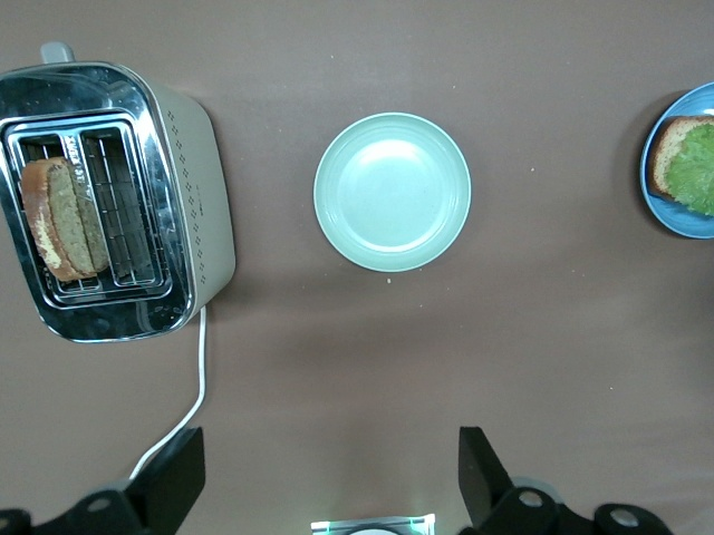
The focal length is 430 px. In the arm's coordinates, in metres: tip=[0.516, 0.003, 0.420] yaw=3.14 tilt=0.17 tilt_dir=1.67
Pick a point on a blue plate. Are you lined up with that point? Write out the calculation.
Blue plate: at (393, 181)
Spot straight below the gripper: (346, 240)
Offset right in the picture: about 0.062 m
Offset up in the picture: about 0.073 m
Picture right, in the arm's axes = (cos(yaw), sin(yaw)) = (cos(3.14), sin(3.14)) = (-1.000, 0.002)
Picture up, in the arm's axes = (-sin(yaw), cos(yaw)) = (-0.002, -1.000)
Move = offset right * picture right + offset up * picture up = 0.062 * (-1.000, 0.002) + 0.073 * (-0.002, -1.000) = (-0.062, -0.073) m
Goal = tip + move = (0.516, 0.003) + (-0.062, -0.073) = (0.454, -0.070) m
Length of the move = sqrt((-0.062)^2 + (-0.073)^2) = 0.096 m
Lined up (within 0.02 m)? 0.096 >= 0.02, so no
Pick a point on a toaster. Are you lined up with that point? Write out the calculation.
Toaster: at (137, 142)
Spot straight below the gripper: (346, 240)
Offset right in the picture: about -0.174 m
Offset up in the picture: about 0.121 m
Picture right, in the arm's axes = (cos(yaw), sin(yaw)) = (cos(3.14), sin(3.14)) = (-1.000, 0.002)
Picture up, in the arm's axes = (-sin(yaw), cos(yaw)) = (-0.002, -1.000)
Move = offset right * picture right + offset up * picture up = -0.174 * (-1.000, 0.002) + 0.121 * (-0.002, -1.000) = (0.174, -0.121) m
Goal = tip + move = (0.516, 0.003) + (0.174, -0.121) = (0.690, -0.118) m
Length of the move = sqrt(0.174^2 + (-0.121)^2) = 0.212 m
Lined up (within 0.02 m)? 0.212 >= 0.02, so no
